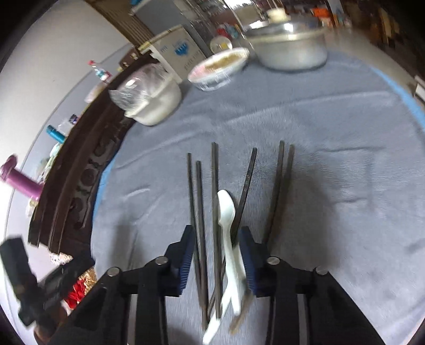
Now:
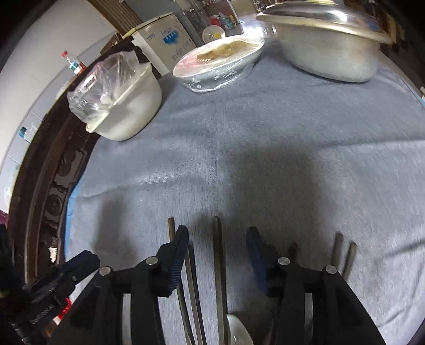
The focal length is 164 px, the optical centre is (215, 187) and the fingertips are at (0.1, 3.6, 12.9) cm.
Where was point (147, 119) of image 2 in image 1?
[172, 109]
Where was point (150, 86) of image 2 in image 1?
[174, 88]
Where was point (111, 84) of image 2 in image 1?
[148, 84]
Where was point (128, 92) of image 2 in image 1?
[160, 90]
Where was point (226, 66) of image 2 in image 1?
[224, 73]
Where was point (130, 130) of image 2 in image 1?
[160, 116]
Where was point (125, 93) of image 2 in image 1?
[157, 90]
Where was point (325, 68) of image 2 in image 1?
[285, 65]
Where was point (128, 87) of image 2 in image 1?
[159, 87]
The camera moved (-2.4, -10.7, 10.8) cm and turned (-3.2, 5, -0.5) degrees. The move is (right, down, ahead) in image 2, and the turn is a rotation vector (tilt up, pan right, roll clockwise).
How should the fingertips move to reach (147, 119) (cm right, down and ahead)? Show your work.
Same point in image 1: (172, 109)
Lens distortion: too large to triangulate
Depth by eye ≈ 26.1 cm
Right of the camera ≈ -12.4 cm
Down from the camera ≈ -12.3 cm
Offset = (right, down, depth) - fingertips = (-12.4, -12.3, 26.1) - (0.1, 3.6, 12.9) = (-12.5, -15.9, 13.2) cm
Between the fingers? no
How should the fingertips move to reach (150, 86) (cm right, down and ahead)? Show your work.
Same point in image 1: (174, 88)
Lens distortion: too large to triangulate
Depth by eye ≈ 23.1 cm
Right of the camera ≈ -11.3 cm
Down from the camera ≈ -17.7 cm
Offset = (right, down, depth) - fingertips = (-11.3, -17.7, 23.1) - (0.1, 3.6, 12.9) = (-11.4, -21.3, 10.2) cm
Between the fingers? no
